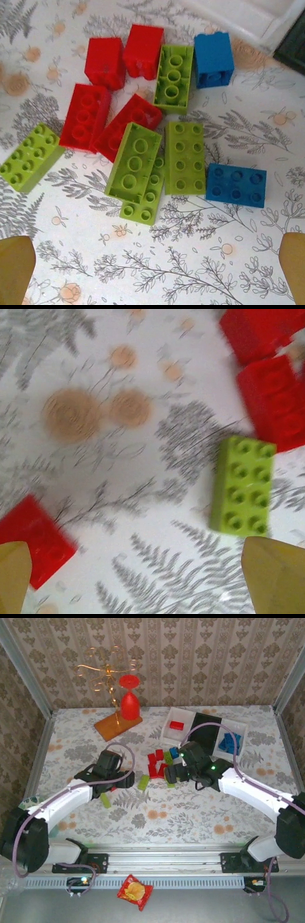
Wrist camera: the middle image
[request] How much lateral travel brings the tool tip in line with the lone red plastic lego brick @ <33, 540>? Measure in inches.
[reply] That's 2.3in left.
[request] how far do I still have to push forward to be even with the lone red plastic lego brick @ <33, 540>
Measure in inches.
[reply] Roughly 1.9in.
